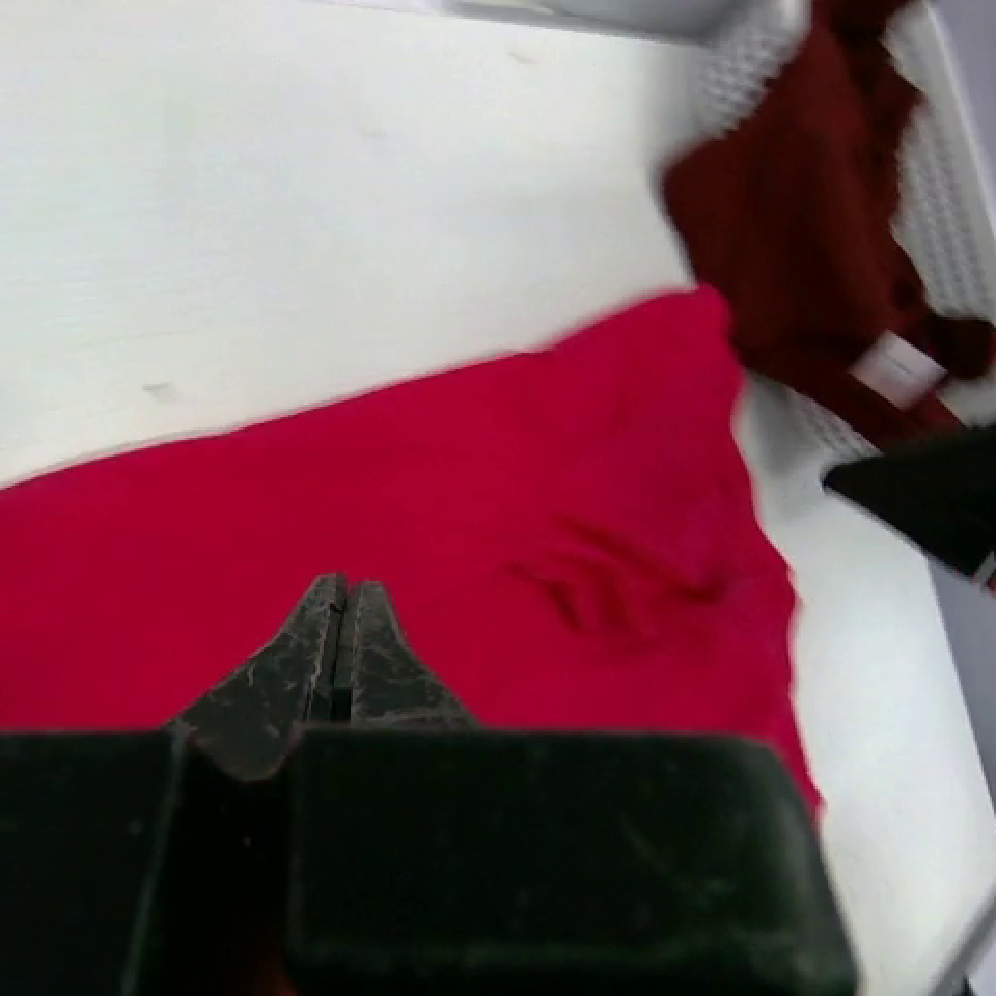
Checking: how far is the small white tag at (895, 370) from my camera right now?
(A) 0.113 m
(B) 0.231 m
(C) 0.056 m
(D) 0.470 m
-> D
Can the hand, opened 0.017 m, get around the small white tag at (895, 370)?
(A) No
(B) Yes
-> A
